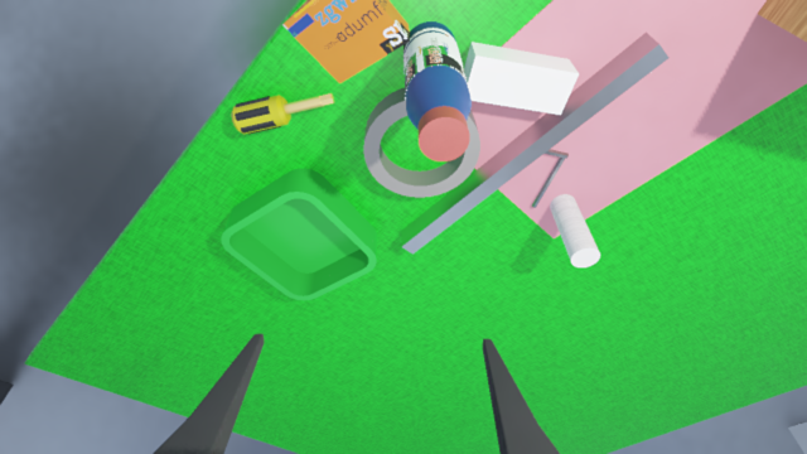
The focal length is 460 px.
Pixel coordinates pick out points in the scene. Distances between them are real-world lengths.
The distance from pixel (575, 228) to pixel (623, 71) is 145 mm.
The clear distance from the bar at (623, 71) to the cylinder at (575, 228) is 71 mm.
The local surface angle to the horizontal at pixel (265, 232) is 0 deg.
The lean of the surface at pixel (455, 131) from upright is 90 deg.
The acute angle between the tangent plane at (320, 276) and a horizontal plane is 89 deg.
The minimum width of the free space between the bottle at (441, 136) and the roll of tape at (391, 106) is 9 mm.
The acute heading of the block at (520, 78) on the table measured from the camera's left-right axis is 10 deg.
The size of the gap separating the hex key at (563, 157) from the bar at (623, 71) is 10 mm.
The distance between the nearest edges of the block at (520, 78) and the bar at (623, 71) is 8 mm.
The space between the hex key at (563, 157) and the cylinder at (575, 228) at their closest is 13 mm.
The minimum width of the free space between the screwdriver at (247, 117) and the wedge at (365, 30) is 12 mm.
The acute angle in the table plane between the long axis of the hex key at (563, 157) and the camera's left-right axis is 75 deg.
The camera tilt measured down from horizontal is 48 deg.
